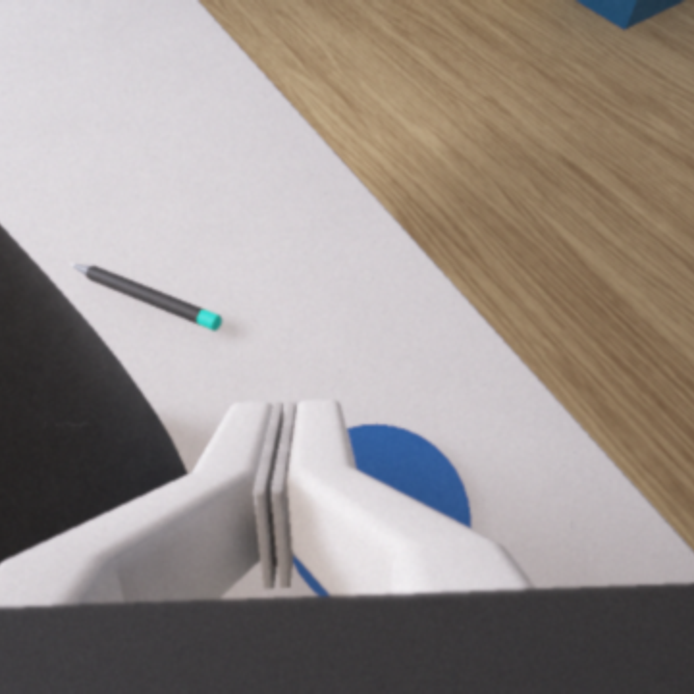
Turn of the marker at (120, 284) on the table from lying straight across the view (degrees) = 25
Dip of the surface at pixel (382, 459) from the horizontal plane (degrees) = 0
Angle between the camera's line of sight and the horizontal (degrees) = 61
